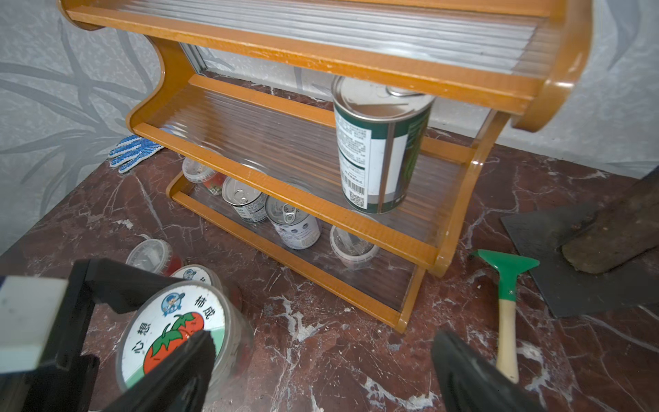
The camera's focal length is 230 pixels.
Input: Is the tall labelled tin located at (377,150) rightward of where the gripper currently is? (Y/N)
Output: Y
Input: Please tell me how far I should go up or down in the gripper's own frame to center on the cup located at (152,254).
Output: Go 143 millimetres down.
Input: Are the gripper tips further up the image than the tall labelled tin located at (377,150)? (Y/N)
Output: N.
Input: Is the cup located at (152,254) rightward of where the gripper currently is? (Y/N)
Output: N
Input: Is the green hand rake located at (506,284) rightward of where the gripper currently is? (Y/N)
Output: Y
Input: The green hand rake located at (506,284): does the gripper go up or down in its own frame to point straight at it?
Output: Move down.
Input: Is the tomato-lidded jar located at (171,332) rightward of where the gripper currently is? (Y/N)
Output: N
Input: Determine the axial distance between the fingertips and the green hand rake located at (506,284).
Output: Close to 172 millimetres.
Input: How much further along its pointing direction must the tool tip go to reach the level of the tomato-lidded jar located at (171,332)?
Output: 58 millimetres ahead.
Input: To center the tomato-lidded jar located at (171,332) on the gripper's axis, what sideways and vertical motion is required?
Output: Move 119 millimetres left and 74 millimetres down.
